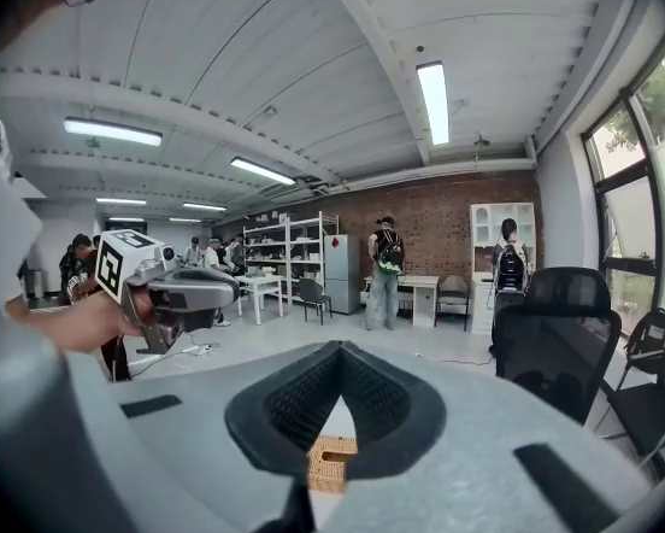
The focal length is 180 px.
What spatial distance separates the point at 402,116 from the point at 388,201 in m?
1.74

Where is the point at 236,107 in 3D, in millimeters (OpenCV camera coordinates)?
(-1155, -1827, 1554)

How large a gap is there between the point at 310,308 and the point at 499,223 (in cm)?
389.3

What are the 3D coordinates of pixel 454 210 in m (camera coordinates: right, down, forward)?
(2.115, -0.946, 2.681)

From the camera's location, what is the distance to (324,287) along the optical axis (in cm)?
372.4

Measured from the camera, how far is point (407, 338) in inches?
95.63

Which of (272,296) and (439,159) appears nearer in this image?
(439,159)

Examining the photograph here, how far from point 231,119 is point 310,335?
10.543ft

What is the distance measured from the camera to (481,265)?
2.53 metres

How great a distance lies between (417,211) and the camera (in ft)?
10.06

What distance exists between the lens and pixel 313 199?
4432mm

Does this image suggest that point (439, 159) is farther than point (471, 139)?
Yes

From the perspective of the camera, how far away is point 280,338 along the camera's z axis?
2.63 m

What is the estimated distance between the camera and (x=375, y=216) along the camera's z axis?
3567mm

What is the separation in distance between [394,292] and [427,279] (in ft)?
2.30

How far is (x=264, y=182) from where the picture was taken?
4.19 meters

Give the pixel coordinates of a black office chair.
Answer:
[555,337]

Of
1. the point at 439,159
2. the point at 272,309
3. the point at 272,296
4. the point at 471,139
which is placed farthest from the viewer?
the point at 272,296
